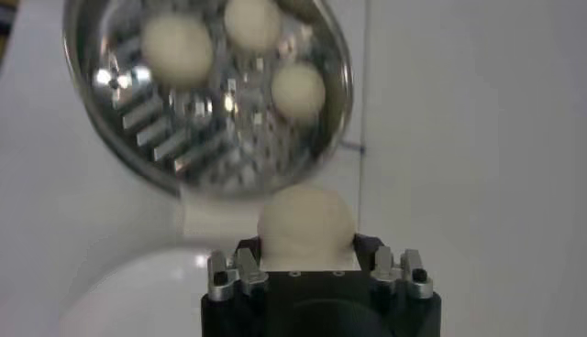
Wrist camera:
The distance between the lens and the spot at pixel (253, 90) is 39.4 centimeters.
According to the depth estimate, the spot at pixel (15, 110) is 40.0 centimeters from the camera.
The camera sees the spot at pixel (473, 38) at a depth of 47.2 centimeters.
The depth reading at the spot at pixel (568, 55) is 36.2 centimeters.
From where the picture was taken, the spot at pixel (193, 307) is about 45.5 centimeters away.
